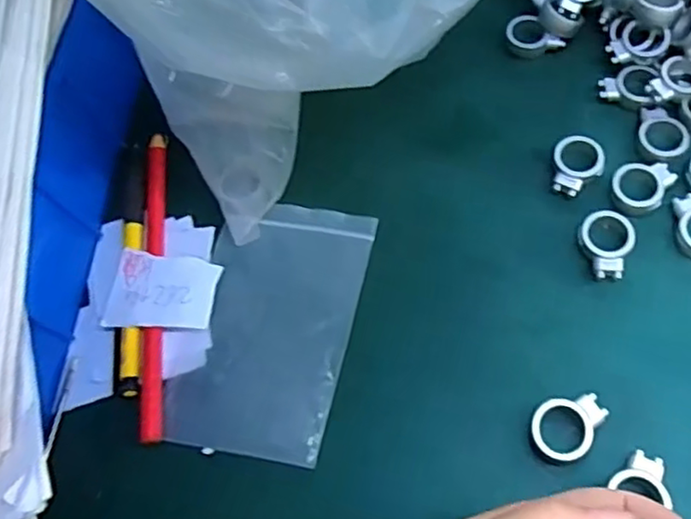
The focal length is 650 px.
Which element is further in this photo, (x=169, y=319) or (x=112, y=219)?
(x=112, y=219)

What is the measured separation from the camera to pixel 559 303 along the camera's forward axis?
1.012 feet

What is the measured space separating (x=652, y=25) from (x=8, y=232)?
320mm

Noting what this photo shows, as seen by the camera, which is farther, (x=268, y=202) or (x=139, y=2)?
(x=268, y=202)

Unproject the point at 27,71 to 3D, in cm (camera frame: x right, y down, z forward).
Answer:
(-11.6, -7.1, 25.6)

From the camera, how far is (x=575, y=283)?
0.31 m

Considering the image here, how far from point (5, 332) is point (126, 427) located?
108 millimetres

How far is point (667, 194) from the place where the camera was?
31.3cm

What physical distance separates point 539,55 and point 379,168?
12.2 cm

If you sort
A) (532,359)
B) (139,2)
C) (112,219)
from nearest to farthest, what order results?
(139,2), (532,359), (112,219)

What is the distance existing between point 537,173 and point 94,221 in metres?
0.23

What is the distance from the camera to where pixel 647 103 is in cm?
33.1

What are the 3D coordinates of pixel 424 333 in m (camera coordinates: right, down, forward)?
(0.040, 0.035, 0.317)

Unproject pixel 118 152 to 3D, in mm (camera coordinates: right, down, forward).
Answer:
(-121, -60, 373)

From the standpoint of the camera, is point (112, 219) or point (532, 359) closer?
point (532, 359)

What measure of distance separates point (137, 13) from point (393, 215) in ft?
0.50

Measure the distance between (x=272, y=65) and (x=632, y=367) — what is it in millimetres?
202

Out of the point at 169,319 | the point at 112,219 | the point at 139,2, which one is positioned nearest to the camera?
the point at 139,2

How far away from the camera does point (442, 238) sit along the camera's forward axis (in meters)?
0.34

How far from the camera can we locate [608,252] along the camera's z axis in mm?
303

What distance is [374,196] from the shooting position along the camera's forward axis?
346 mm

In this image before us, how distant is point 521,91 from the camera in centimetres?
35.8

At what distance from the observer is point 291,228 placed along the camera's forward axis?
1.140ft
